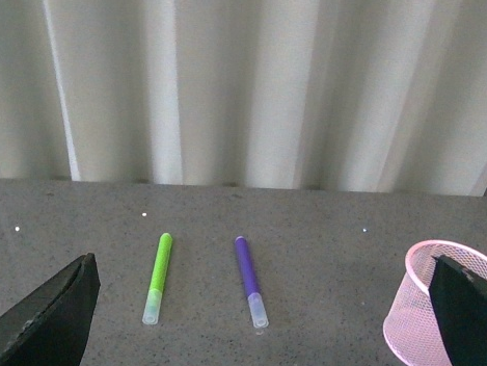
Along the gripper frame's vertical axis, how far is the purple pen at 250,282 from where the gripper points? 26.2 centimeters down
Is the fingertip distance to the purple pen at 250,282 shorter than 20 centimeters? No
